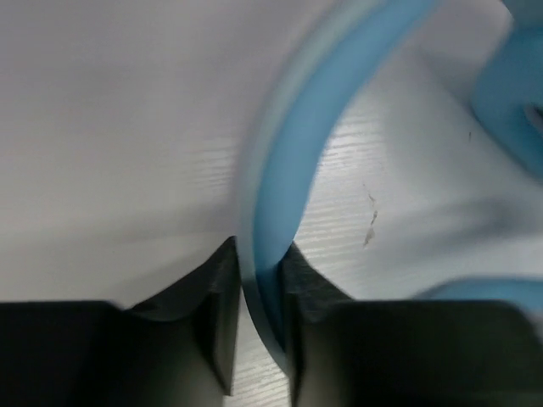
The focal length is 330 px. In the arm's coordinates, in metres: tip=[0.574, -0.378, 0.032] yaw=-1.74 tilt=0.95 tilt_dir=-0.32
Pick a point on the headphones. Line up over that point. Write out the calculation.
Headphones: at (282, 169)
Spot straight below the gripper: (260, 244)
Offset right in the picture ≈ 0.008 m
Offset up in the picture ≈ 0.033 m
Picture right, in the arm's axes = (cos(yaw), sin(yaw)) = (cos(-1.74), sin(-1.74)) = (-0.168, -0.986)
Picture up, in the arm's axes = (-sin(yaw), cos(yaw)) = (0.986, -0.168)
Move = offset right × picture right + offset up × picture up = 0.008 × (-0.168, -0.986) + 0.033 × (0.986, -0.168) = (0.031, -0.013) m
New position = tip + move = (0.574, -0.378) + (0.031, -0.013) = (0.605, -0.391) m
Distance to move = √(0.031² + (-0.013)²) = 0.034 m
Lined up before the move (within 0.02 m)? 0.034 ≥ 0.02, so no
